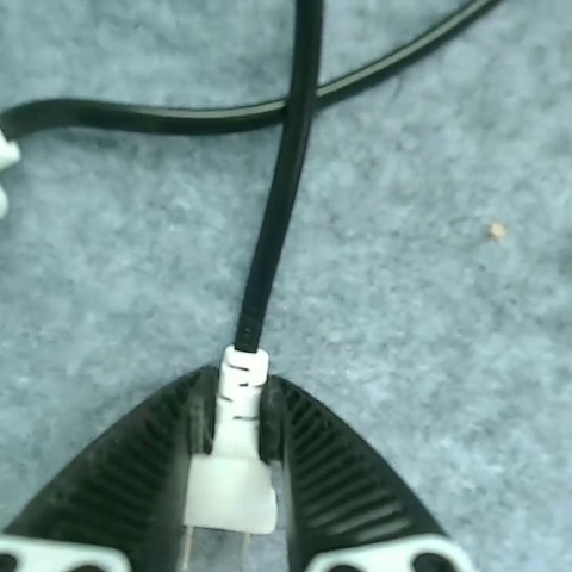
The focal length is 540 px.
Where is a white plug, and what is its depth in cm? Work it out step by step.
Pixel: (230, 491)
Endpoints: (229, 530), (247, 353)
Span in pixels = √((247 - 229)² + (530 - 353)²) = 178 px
Physical span ≈ 3.8 cm
Distance = focal length × physical span / span in pixels = 540 × 3.8 / 178 = 11.5 cm
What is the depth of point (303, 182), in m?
0.103
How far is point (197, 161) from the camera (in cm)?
10.2
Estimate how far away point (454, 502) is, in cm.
12.8
